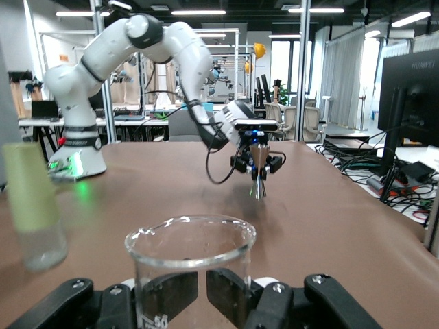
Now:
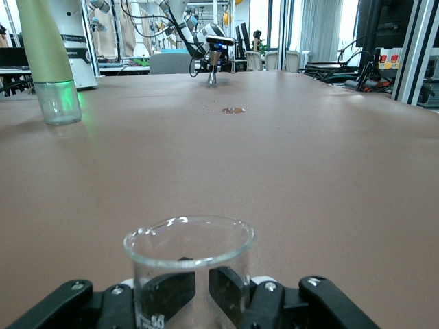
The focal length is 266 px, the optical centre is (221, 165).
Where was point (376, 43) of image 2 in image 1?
[401, 134]
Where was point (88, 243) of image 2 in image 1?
out of view
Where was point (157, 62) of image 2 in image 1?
[176, 119]
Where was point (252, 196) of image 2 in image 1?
out of view
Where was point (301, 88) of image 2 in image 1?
[317, 187]
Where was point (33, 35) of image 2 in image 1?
[18, 188]
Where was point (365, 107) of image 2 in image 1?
[392, 253]
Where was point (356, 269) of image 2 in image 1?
out of view
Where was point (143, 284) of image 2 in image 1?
on the gripper
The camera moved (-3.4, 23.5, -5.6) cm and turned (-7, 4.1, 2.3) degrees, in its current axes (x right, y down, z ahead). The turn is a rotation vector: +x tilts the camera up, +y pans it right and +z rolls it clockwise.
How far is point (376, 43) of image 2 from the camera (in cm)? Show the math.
In image 1: (401, 134)
Lens distortion: small
Corrected for the turn = (401, 134) rotated by (7, -4.1, -2.3) degrees = (376, 96)
Shift in y = 96 - 43 = 53 px
Pixels from centre = 96 - 165 = -69 px
Depth = (focal length * move down - pixels from centre * move ahead) / shift = (266 * 23.5 - (-69) * (-5.6)) / 53 = (6251 - 386.4) / 53 = 5864.6 / 53 = 110.7 cm
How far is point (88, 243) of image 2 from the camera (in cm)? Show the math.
In image 1: out of view, so can't triangulate
Depth: about 20.7 cm
